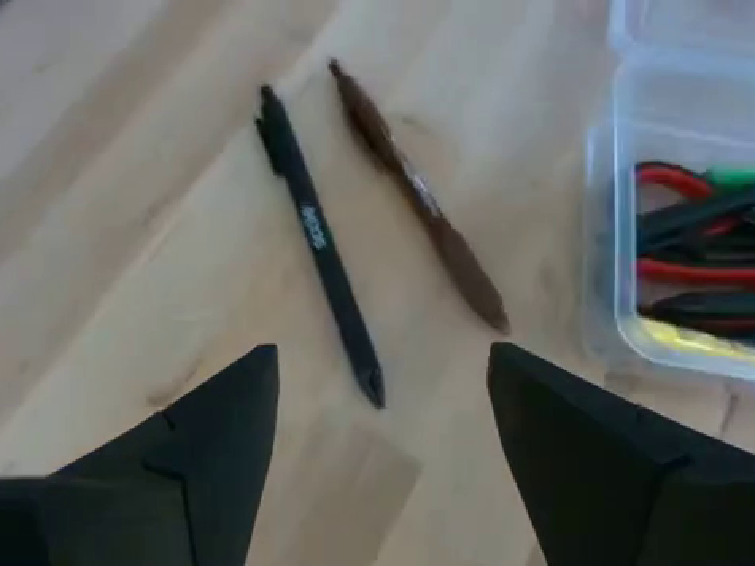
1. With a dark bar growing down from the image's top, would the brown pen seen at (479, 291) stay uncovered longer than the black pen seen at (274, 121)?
Yes
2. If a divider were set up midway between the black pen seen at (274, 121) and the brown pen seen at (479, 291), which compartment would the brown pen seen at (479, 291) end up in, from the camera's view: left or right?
Right
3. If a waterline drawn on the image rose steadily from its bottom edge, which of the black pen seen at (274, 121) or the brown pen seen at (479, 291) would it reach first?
The brown pen
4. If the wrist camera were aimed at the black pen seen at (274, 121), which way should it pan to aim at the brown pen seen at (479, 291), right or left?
Right
